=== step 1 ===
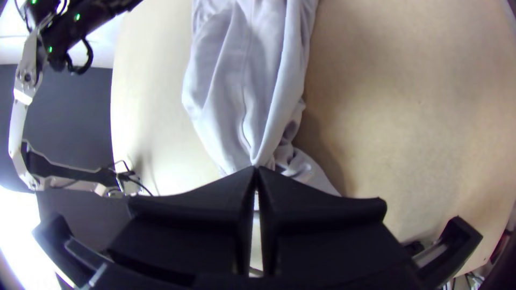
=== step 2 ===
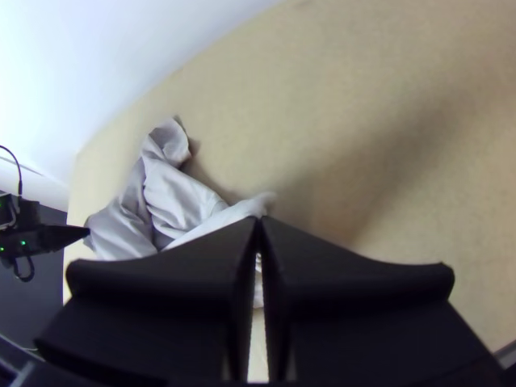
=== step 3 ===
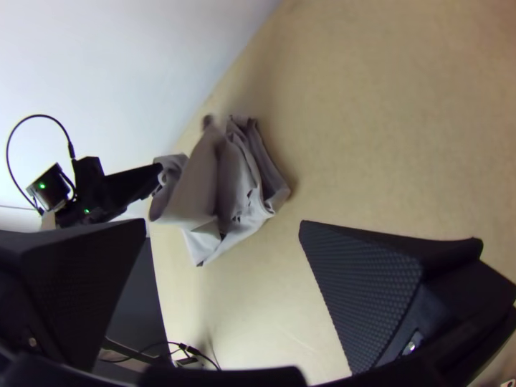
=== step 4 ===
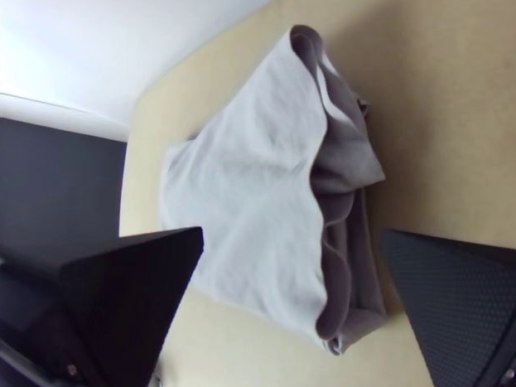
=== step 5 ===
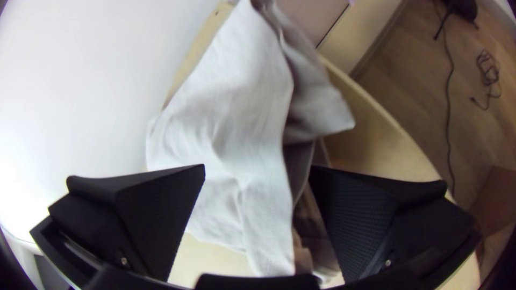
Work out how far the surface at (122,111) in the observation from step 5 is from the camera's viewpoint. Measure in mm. 321
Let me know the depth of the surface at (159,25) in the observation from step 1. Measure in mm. 381
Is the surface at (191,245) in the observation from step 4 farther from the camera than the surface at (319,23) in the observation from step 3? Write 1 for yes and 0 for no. 0
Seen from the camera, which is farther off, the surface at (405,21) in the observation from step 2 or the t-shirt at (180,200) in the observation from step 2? t-shirt at (180,200) in the observation from step 2
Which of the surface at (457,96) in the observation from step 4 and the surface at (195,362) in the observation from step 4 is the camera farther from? surface at (195,362) in the observation from step 4
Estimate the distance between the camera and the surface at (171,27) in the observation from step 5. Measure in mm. 270
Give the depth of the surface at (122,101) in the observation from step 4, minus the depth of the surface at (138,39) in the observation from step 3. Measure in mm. 431
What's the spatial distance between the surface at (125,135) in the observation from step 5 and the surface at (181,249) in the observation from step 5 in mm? 289
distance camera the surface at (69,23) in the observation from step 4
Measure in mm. 359
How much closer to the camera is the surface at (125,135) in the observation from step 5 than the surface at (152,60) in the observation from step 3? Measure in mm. 71
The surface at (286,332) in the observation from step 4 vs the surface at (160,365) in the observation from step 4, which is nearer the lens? surface at (286,332) in the observation from step 4
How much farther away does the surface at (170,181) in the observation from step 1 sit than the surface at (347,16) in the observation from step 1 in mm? 188
